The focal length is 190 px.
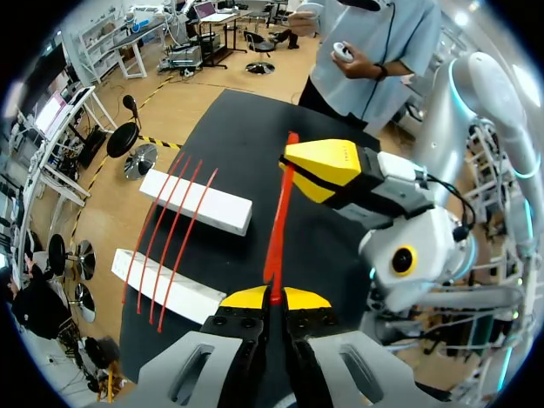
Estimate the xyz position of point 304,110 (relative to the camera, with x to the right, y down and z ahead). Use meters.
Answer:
(0.123, -0.368, 0.647)

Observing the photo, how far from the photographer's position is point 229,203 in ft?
1.245

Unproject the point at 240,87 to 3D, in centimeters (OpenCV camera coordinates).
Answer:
(-36.0, -130.9, 175.2)

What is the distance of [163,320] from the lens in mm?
362

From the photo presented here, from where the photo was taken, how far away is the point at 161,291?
0.984ft

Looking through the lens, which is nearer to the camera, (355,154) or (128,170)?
(355,154)

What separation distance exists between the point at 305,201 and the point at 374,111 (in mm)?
481

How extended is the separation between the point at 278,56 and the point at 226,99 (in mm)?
2327

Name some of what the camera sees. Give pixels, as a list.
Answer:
- tape [278, 220]

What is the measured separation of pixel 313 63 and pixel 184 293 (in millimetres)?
3004

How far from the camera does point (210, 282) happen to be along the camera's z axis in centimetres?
41.9

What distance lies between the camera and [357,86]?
50.1 cm

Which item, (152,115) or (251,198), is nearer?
(251,198)

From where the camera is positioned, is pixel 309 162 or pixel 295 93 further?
pixel 295 93

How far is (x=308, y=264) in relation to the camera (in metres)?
0.462

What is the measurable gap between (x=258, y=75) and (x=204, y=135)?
1882 mm

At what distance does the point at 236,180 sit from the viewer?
1.697ft

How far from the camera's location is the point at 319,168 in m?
0.112
